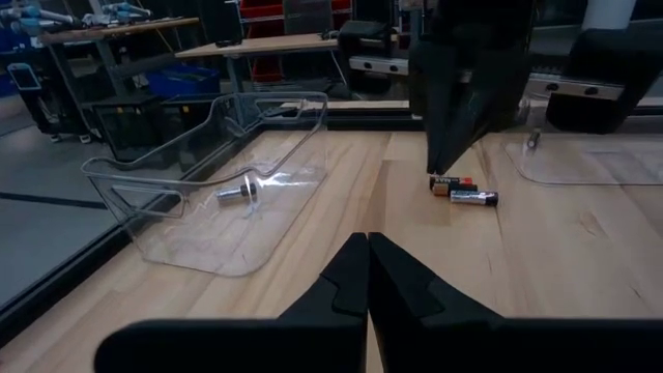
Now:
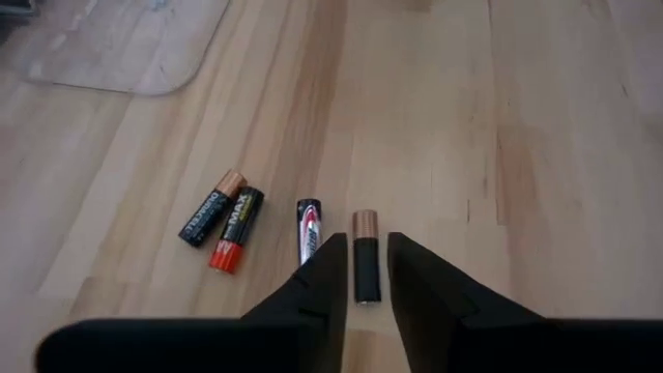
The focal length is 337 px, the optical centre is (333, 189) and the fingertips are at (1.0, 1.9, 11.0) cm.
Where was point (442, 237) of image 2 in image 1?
out of view
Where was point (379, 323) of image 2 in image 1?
out of view
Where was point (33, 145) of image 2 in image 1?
[133, 307]
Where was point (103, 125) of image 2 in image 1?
[188, 296]
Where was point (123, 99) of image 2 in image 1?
[208, 278]
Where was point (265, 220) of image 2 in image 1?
out of view
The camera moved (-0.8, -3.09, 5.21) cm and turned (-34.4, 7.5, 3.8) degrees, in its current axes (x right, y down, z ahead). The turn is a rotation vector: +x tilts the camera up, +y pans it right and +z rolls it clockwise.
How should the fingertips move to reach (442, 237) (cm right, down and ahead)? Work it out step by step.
Same point in image 1: out of view, so can't triangulate
Estimated depth: about 18.7 cm
Right of the camera = (x - centre x) * depth / focal length = (442 - 333) * 18.7 / 337 = 6.0 cm
Down from the camera = (y - centre y) * depth / focal length = (237 - 189) * 18.7 / 337 = 2.7 cm
From the fingertips = (right, down, depth) - fingertips = (6.0, 2.7, 18.7) - (1.0, 1.9, 11.0) = (5.0, 0.8, 7.7) cm
Would closing now pinch that exact spot? no
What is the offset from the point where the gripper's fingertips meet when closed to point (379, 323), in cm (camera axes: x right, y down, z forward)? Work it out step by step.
Same point in image 1: out of view, so can't triangulate
Estimated depth: about 17.0 cm
Right of the camera = (x - centre x) * depth / focal length = (379 - 333) * 17.0 / 337 = 2.3 cm
Down from the camera = (y - centre y) * depth / focal length = (323 - 189) * 17.0 / 337 = 6.8 cm
From the fingertips = (right, down, depth) - fingertips = (2.3, 6.8, 17.0) - (1.0, 1.9, 11.0) = (1.3, 4.9, 6.0) cm
Would closing now pinch that exact spot? no
